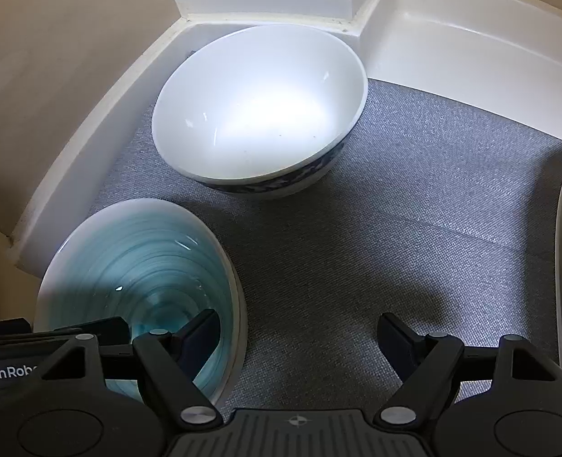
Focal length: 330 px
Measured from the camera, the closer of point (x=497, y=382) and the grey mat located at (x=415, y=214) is point (x=497, y=382).
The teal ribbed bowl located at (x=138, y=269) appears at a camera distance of 18.3cm.
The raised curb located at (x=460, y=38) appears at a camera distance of 26.4cm.
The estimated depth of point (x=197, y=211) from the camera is 21.6cm.
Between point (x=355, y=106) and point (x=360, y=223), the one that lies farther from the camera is point (x=360, y=223).
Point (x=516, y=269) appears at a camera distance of 16.4cm.
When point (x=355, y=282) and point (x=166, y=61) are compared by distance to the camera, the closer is point (x=355, y=282).
